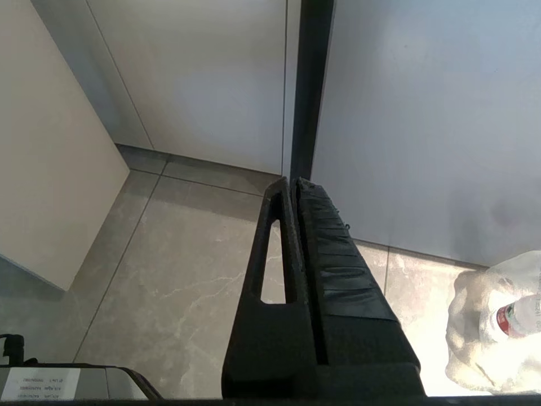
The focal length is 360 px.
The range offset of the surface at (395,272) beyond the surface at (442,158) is 21.9 cm.
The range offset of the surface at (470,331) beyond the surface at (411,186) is 9.5 cm.
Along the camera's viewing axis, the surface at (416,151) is 46.1 cm out.
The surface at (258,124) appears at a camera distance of 61.7 cm.
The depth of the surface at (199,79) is 56.2 cm.
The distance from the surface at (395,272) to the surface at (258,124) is 36.9 cm.
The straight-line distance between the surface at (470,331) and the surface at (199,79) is 61.3 cm.
